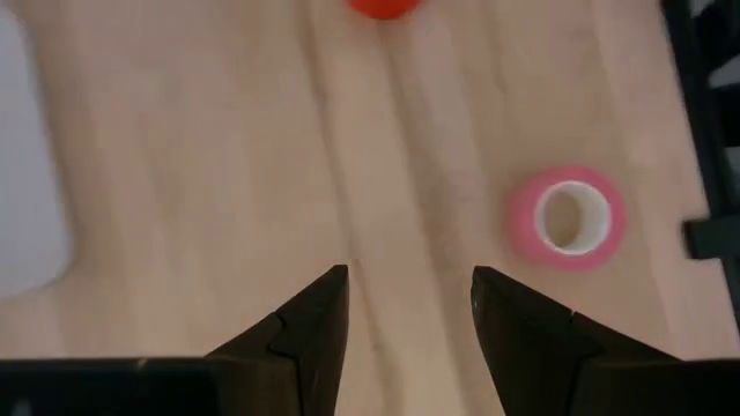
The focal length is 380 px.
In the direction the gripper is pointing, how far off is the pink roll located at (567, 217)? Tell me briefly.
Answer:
4.4in or so.
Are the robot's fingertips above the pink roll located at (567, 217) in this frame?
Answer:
No.
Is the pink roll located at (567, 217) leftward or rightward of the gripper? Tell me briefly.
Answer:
Hmm, right.
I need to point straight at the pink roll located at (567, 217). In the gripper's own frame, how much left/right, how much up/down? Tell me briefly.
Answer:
The gripper should go 4.1in to the right and 0.9in down.
